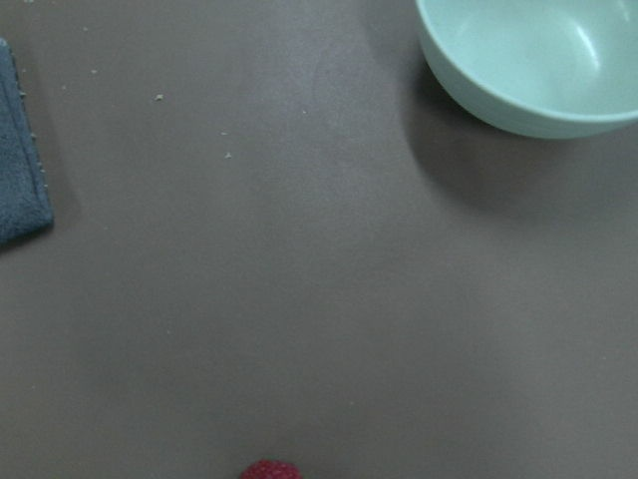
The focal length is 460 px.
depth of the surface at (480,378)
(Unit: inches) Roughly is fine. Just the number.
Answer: 8
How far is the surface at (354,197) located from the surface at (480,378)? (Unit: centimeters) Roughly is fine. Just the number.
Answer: 10
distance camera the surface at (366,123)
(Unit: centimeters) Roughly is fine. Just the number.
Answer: 24
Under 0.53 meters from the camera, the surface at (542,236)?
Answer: yes
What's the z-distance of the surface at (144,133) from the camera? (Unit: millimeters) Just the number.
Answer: 247
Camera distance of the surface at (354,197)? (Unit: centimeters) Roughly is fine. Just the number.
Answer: 23
